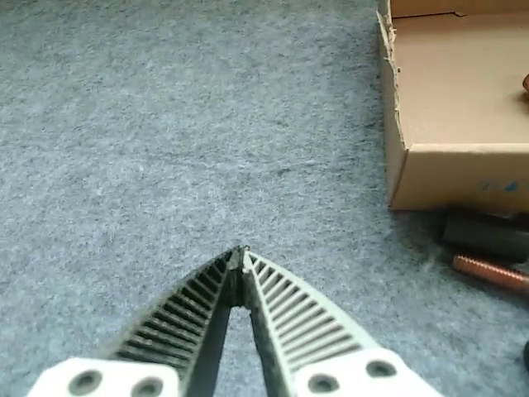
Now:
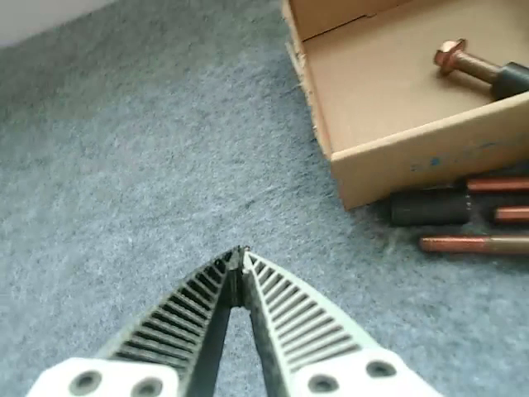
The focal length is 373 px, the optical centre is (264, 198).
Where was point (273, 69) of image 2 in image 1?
[340, 39]
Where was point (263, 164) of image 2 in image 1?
[308, 134]
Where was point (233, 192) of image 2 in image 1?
[268, 153]
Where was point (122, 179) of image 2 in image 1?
[147, 103]
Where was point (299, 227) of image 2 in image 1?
[333, 212]
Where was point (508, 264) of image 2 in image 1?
out of view
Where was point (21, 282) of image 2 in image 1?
[8, 176]
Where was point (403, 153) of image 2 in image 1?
[489, 167]
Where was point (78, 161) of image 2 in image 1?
[102, 70]
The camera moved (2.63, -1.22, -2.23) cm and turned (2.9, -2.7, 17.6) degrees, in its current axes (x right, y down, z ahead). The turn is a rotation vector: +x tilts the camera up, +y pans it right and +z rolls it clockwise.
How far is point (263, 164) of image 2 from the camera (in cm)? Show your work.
Match in image 1: (308, 134)
Lens distortion: small
Corrected for the turn = (308, 134) rotated by (-2.9, 2.7, -17.6) degrees = (307, 140)
Parallax in x = 307 − 263 = 44 px
Pixels from centre = 307 − 264 = 43 px
Depth = (focal length × move right − pixels from centre × move ahead) ÷ parallax = (373 × 2.63 − 43 × (-2.23)) ÷ 44 = (980.99 − (-95.89)) ÷ 44 = 1076.88 ÷ 44 = 24.5 cm
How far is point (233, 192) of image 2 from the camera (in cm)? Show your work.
Match in image 1: (268, 153)
Lens distortion: small
Corrected for the turn = (268, 153) rotated by (-2.9, 2.7, -17.6) degrees = (274, 170)
Parallax in x = 274 − 233 = 41 px
Pixels from centre = 274 − 264 = 10 px
Depth = (focal length × move right − pixels from centre × move ahead) ÷ parallax = (373 × 2.63 − 10 × (-2.23)) ÷ 41 = (980.99 − (-22.3)) ÷ 41 = 1003.29 ÷ 41 = 24.5 cm
